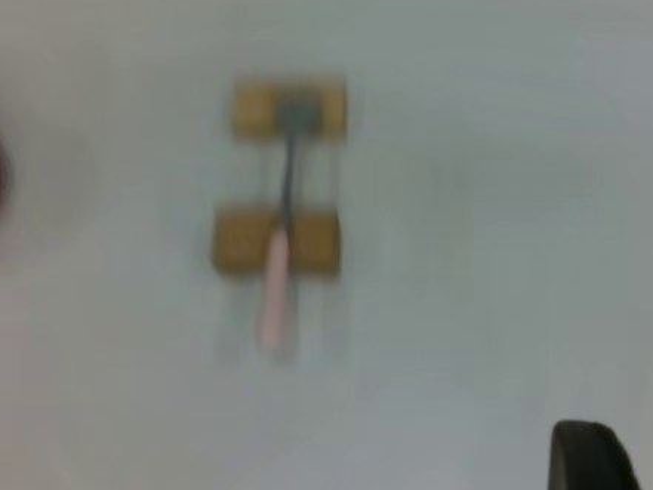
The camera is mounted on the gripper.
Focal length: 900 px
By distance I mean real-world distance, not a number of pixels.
> Let me check the distance from point <322, 236> to point <279, 169>.
0.066 metres
> How much distance separates the camera from point <643, 356>?
0.437 metres
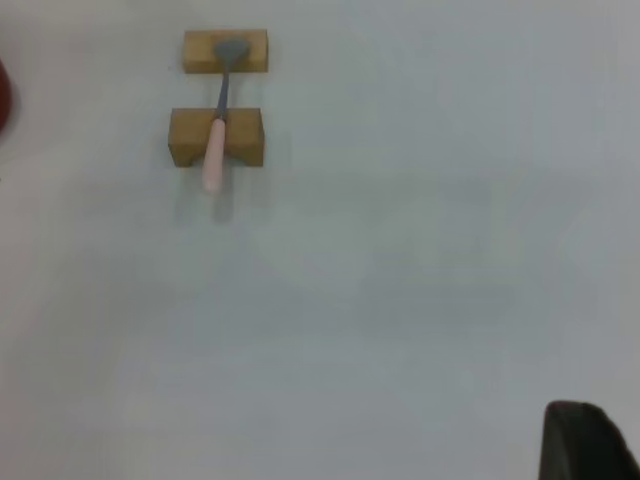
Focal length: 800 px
> Let me check the distance from point <368, 369> to point <99, 33>.
0.337 metres
> How much distance separates the camera from point <64, 368>?
0.485 metres
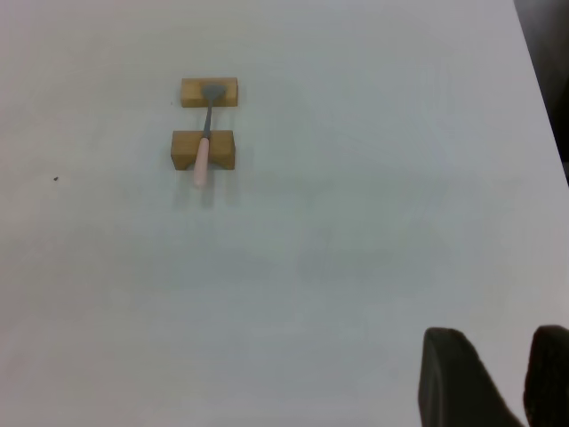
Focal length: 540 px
> Let me check the distance from point <541, 162> to point <379, 402>.
0.303 metres
> How much distance separates the camera from point <181, 156>?
0.536 metres
